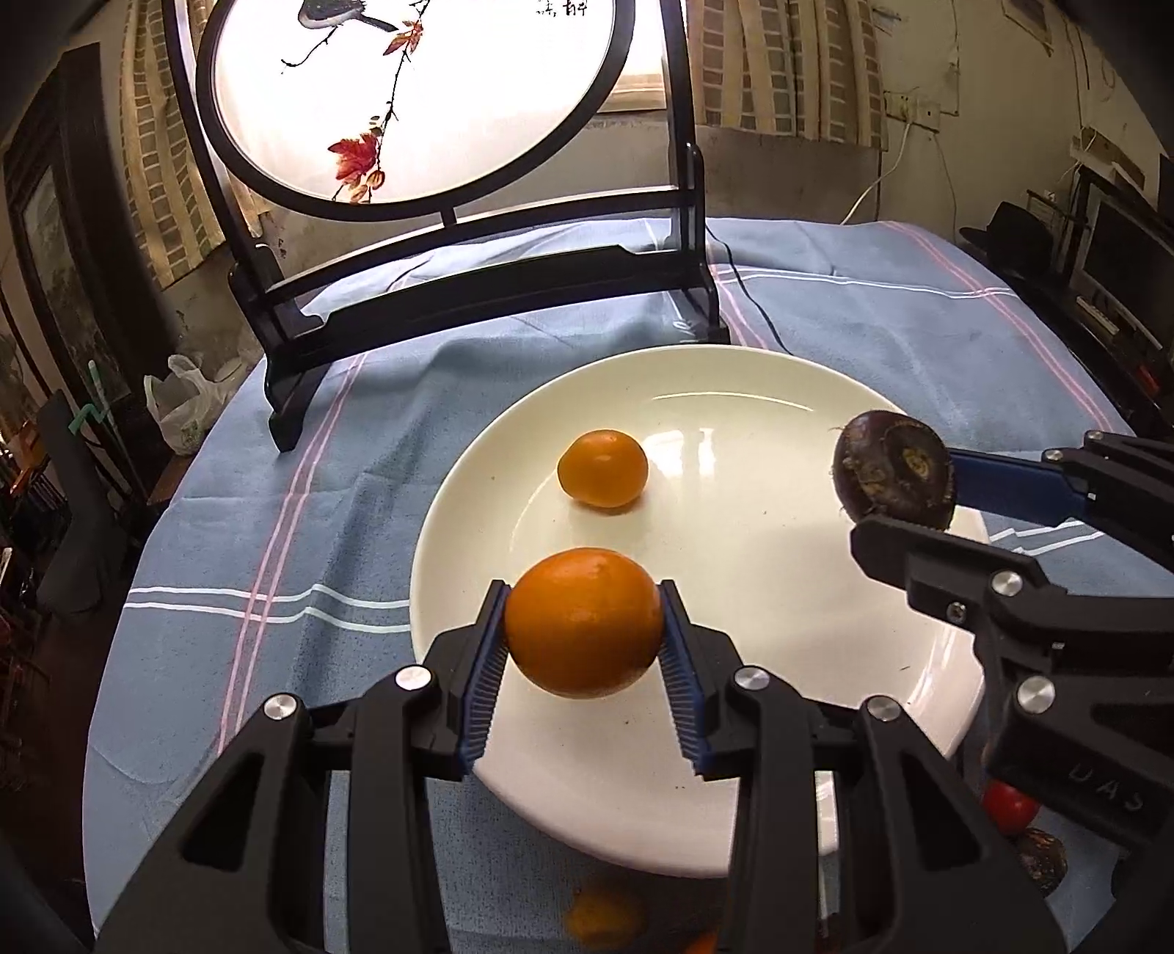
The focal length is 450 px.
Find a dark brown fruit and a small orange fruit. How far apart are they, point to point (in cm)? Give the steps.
Dark brown fruit: at (890, 465), depth ≈ 9.9 cm
Small orange fruit: at (585, 621), depth ≈ 9.3 cm
Difference in the image plane ≈ 8.8 cm
Depth difference = 9.9 - 9.3 = 0.6 cm
Distance = √(difference in the image plane² + depth difference²) = √(8.8² + 0.6²) = 8.8 cm
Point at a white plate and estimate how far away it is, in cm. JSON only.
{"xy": [739, 518], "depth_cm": 20.4}
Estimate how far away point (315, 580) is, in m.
0.212
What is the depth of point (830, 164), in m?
0.715
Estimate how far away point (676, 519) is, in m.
0.209
